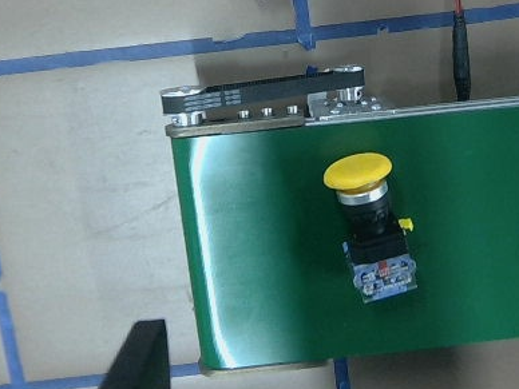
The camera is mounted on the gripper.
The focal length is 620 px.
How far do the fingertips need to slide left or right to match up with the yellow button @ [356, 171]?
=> 0.6 inches to the right or so.
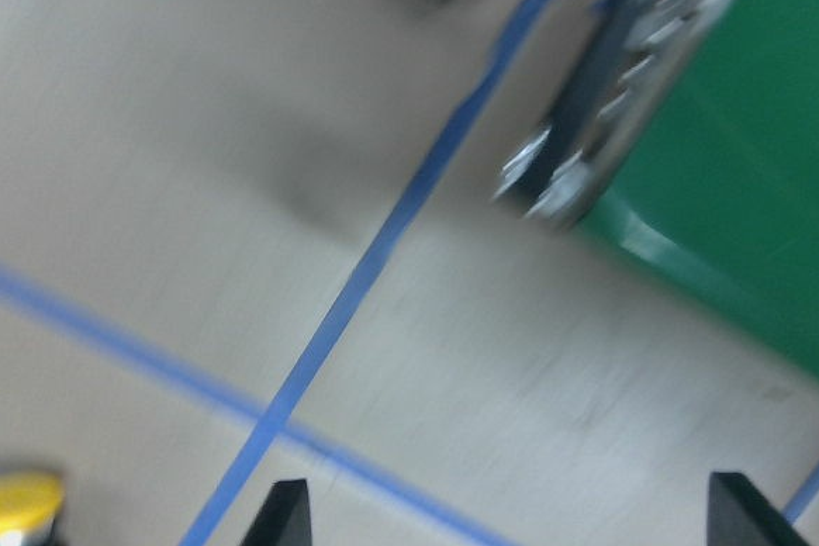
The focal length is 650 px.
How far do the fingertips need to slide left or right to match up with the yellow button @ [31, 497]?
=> 7.9 inches to the left or so.
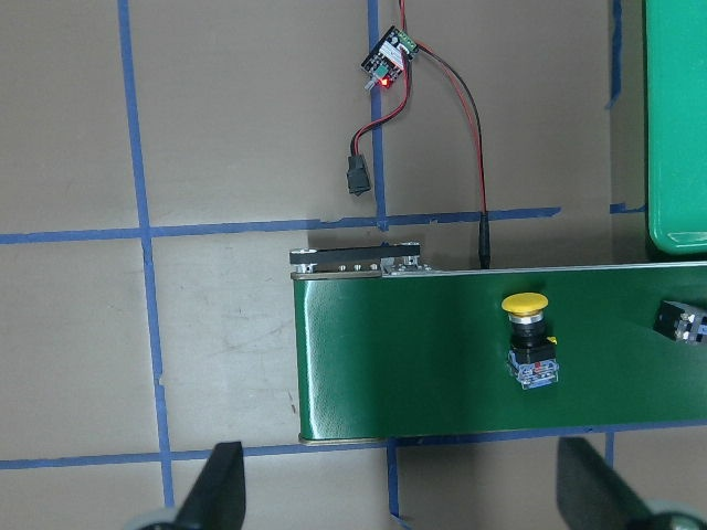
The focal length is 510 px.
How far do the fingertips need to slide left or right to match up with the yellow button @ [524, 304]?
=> 5.2 inches to the right or so.
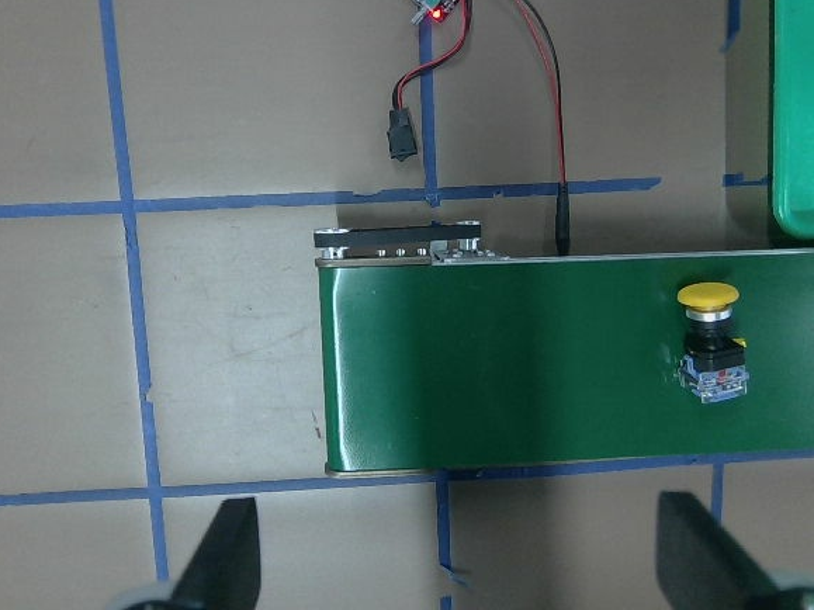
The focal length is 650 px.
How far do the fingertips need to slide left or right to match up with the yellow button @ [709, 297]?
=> 7.9 inches to the right or so.
